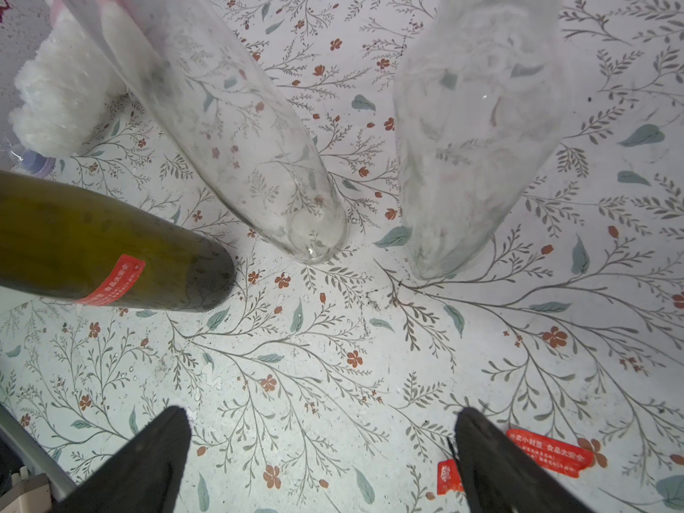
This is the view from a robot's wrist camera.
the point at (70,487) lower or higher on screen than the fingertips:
lower
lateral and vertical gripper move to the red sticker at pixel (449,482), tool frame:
right 3.9 inches, down 6.5 inches
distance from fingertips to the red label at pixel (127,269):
7.6 inches
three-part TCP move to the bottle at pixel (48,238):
left 6.6 inches, up 0.7 inches, forward 4.0 inches
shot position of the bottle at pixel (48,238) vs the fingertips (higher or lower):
higher
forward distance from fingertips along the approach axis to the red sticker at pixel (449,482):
2.9 inches
